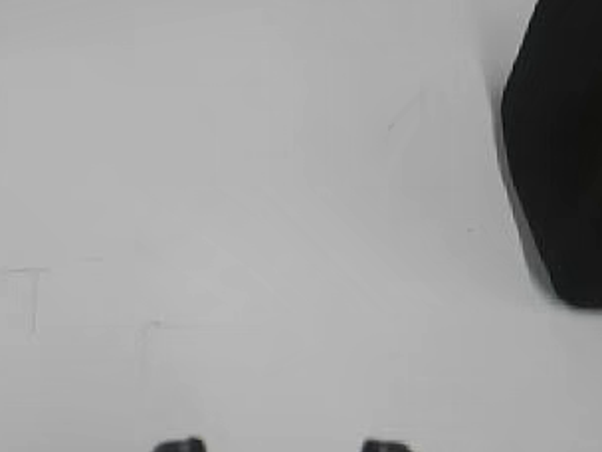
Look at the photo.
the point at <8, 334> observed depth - 43.8 centimeters
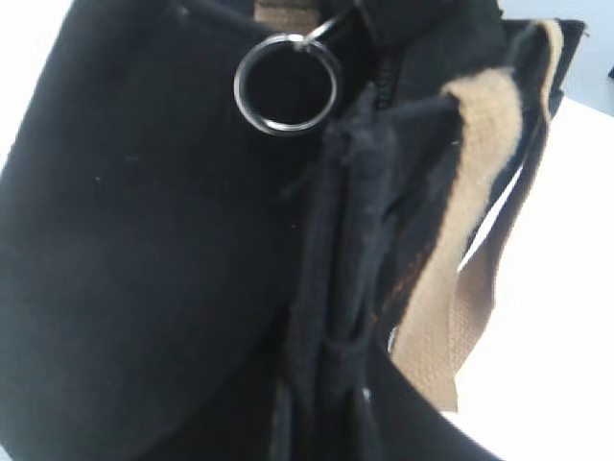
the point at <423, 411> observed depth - 7.3 centimeters
